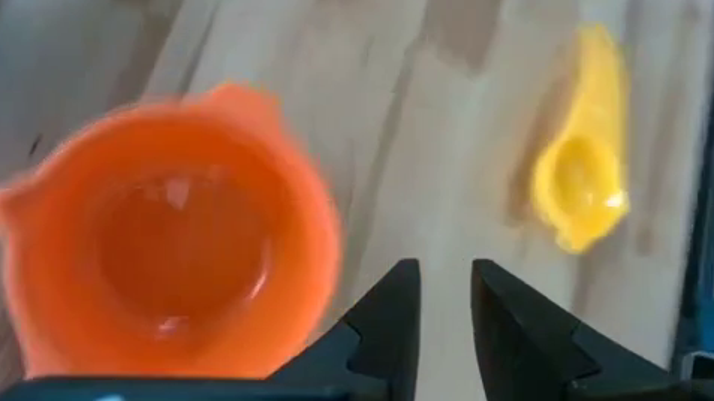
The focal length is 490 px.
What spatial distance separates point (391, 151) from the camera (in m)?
0.21

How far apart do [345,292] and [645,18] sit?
0.27 meters

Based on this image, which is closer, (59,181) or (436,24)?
(59,181)

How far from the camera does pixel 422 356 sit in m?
0.21

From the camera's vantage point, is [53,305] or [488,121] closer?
[53,305]

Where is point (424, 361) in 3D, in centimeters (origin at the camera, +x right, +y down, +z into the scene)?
(3.0, 7.2, 21.5)

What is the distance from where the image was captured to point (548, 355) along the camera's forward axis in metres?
0.06

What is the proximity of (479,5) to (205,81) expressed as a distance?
0.14 metres

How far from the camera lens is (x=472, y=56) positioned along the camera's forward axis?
236mm

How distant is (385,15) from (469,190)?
0.294 ft

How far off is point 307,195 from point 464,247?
10.3cm

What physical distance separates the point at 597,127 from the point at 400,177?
0.365ft

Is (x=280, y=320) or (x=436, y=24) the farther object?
(x=436, y=24)

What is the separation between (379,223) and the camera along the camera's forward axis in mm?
210

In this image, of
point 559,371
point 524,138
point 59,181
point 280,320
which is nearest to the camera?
point 559,371

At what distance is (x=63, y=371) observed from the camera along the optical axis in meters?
0.12

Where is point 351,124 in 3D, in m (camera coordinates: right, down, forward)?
(-0.002, -0.032, 0.207)

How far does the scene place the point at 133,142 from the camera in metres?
0.14

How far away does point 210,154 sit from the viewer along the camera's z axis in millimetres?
159

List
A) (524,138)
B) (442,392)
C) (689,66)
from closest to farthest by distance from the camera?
(442,392) < (524,138) < (689,66)

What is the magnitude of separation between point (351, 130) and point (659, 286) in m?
0.23

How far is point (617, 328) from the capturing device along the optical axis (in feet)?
0.88

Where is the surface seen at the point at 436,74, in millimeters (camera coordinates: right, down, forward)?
(38, -60, 226)
